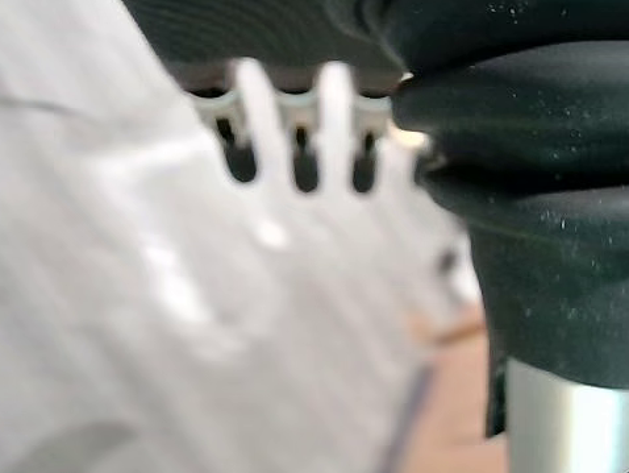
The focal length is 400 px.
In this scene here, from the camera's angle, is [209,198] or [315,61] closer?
[315,61]

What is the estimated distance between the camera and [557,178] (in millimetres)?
58

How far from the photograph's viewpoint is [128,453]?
509 millimetres

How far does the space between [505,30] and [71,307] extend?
2.057 feet

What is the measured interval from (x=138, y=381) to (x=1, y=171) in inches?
13.84

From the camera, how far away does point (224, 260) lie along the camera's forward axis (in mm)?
783

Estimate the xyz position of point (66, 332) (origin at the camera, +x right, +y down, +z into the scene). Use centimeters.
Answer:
(-33.2, 12.9, 53.0)

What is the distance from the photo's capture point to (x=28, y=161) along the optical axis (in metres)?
0.609

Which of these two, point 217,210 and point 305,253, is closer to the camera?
point 217,210

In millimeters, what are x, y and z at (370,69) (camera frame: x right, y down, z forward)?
(13, -38, 95)

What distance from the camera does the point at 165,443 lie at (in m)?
0.546

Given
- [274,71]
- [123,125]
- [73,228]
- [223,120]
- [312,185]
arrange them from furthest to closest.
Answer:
[123,125] → [73,228] → [312,185] → [223,120] → [274,71]

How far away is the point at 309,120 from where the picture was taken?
0.134 metres

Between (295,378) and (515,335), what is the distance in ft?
2.443

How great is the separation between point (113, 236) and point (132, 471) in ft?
1.136

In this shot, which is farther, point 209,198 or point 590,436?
point 209,198

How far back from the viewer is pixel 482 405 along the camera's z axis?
79.3 cm

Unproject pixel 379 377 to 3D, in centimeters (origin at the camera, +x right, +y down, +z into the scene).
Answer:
(16.1, 34.6, 95.1)

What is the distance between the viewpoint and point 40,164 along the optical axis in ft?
2.027

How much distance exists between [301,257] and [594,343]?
0.884 metres

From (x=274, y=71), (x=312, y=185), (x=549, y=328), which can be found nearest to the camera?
(x=549, y=328)

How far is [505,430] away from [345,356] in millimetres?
835

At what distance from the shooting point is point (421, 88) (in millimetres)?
67
